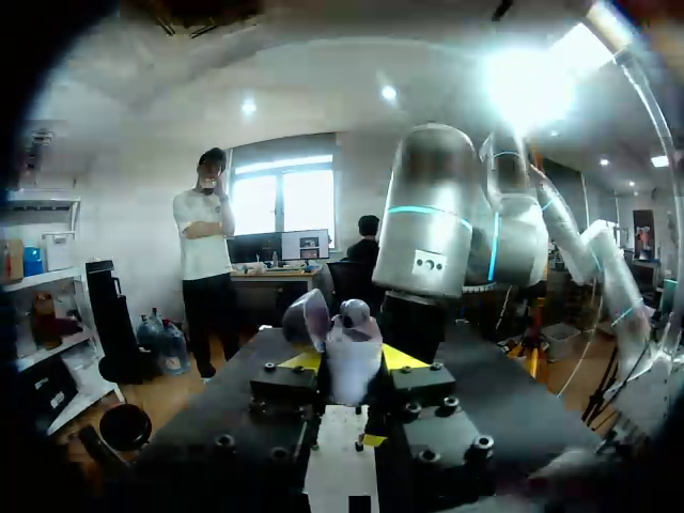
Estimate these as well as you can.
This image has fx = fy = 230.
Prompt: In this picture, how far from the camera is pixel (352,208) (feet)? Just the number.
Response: 9.4

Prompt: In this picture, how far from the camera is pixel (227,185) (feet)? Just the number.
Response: 9.5

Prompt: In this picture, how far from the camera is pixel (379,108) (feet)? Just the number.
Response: 7.1

